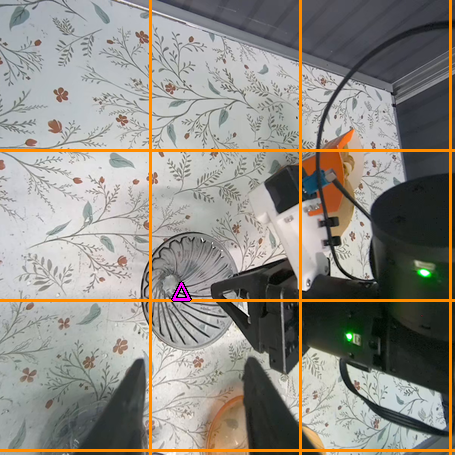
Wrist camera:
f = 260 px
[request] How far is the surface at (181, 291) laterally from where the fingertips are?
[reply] left: 0.013 metres
